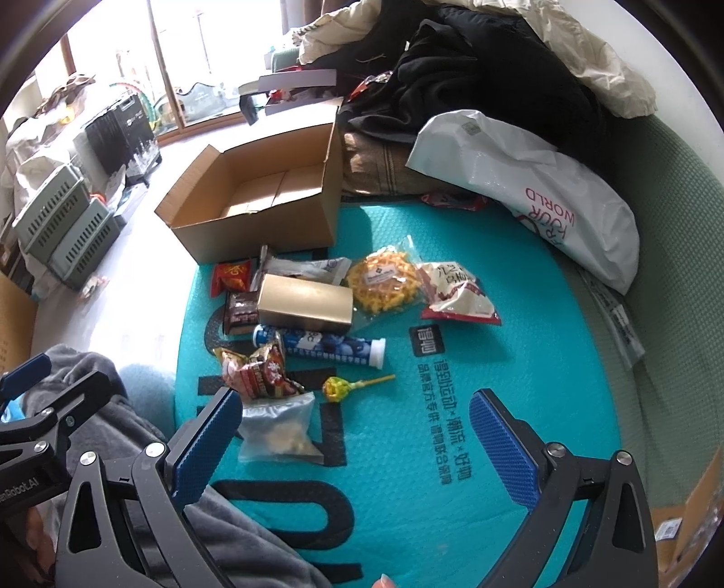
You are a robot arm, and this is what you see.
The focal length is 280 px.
<question>What distance separates the spot at pixel [277, 216] from the camera?</question>
<answer>Roughly 30.7cm.</answer>
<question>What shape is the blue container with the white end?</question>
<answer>It is a long, narrow cylinder.</answer>
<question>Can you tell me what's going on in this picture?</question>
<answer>A two-fingered gripper hovers over a teal mat scattered with packaged snacks, a lollipop and boxes, with a white plastic bag and a pile of dark fabric behind them in a cluttered room.</answer>
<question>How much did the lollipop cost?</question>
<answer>I can't tell its price from the photo.</answer>
